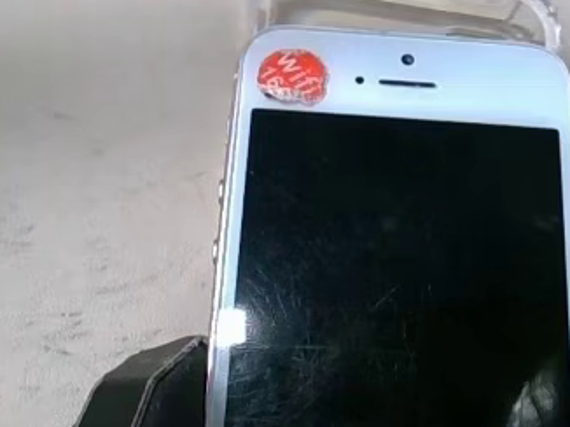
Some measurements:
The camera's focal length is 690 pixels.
Prompt: How wide is the red sticker near (x=291, y=74), for grasping purposes, in cm? Round it. Write numbers in words.
Response: One centimetre

Prompt: Range to the phone near (x=390, y=405), in cm? Round it. Write numbers in words.
Response: Ten centimetres

